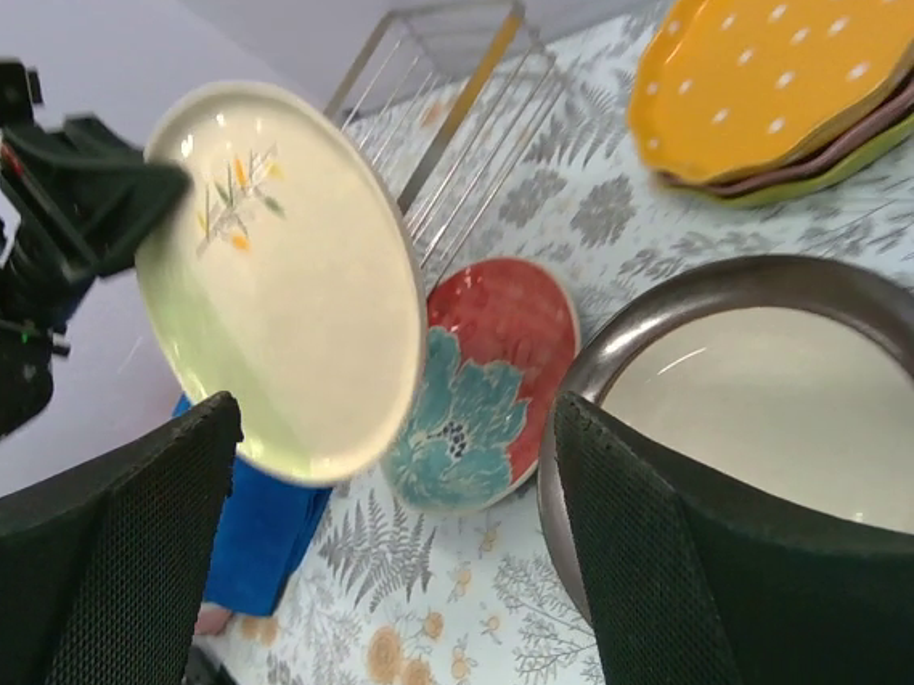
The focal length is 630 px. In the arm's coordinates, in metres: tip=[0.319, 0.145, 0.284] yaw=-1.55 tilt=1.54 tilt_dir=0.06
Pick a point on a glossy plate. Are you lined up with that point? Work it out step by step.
Glossy plate: at (280, 282)
Spot straight below the gripper: (823, 597)
Offset right in the image ≈ -0.129 m
Offset up in the image ≈ 0.140 m
Image right, in the arm's axes = (cos(yaw), sin(yaw)) = (cos(-1.55), sin(-1.55)) = (0.021, -1.000)
Image up, in the arm's axes = (-sin(yaw), cos(yaw)) = (1.000, 0.021)
Move = offset right * image right + offset up * image up = -0.129 * (0.021, -1.000) + 0.140 * (1.000, 0.021) = (0.137, 0.132) m
New position = tip + move = (0.319, 0.145) + (0.137, 0.132) = (0.456, 0.277) m
Distance to move = sqrt(0.137^2 + 0.132^2) = 0.190 m
Lined up (within 0.02 m)? 0.190 >= 0.02, so no
